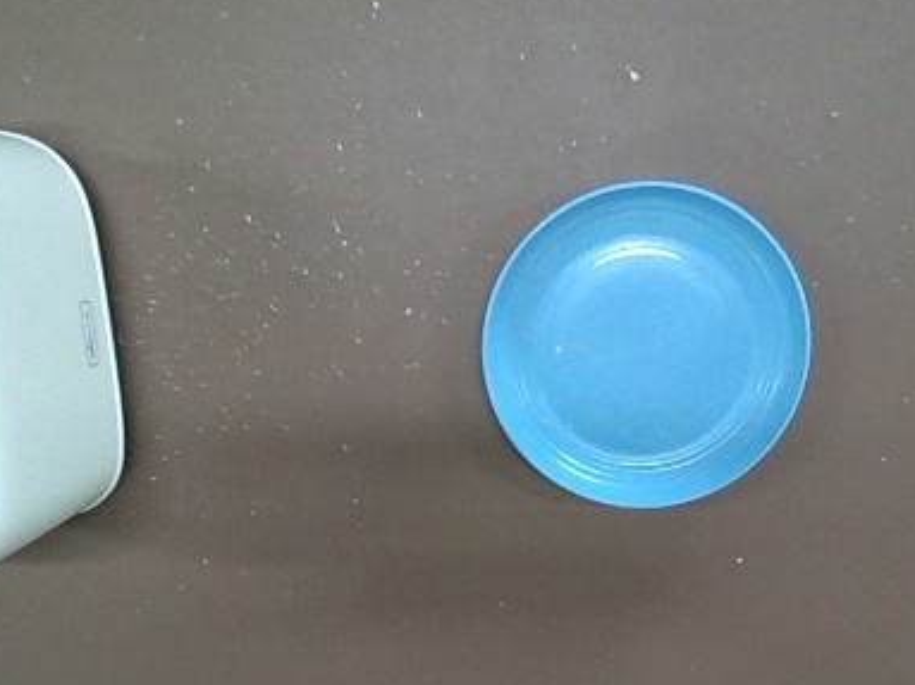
What would you say the width of the blue plate at (648, 340) is? (in metres) Digits only.

0.200

If I'm looking through this camera, how far away is the white toaster at (5, 344)? (in metres) Digits only.

0.446

